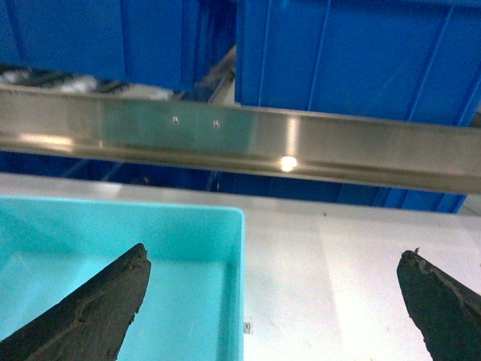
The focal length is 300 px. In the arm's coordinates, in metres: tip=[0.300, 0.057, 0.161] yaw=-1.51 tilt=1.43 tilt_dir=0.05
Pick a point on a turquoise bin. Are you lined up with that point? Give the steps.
Turquoise bin: pixel (57, 241)
Spot straight below the gripper: below the picture
Gap right in the picture ≈ -0.242 m
Gap up in the picture ≈ 0.190 m
Picture right, in the arm's axes = (cos(yaw), sin(yaw)) = (cos(-1.51), sin(-1.51)) = (0.061, -0.998)
Picture up, in the arm's axes = (-sin(yaw), cos(yaw)) = (0.998, 0.061)
Move = gap right × picture right + gap up × picture up = -0.242 × (0.061, -0.998) + 0.190 × (0.998, 0.061) = (0.175, 0.253) m
Target = tip + move = (0.300, 0.057) + (0.175, 0.253) = (0.475, 0.310) m
Distance to move = √(0.175² + 0.253²) = 0.308 m
Lined up (within 0.02 m)? 0.308 ≥ 0.02, so no
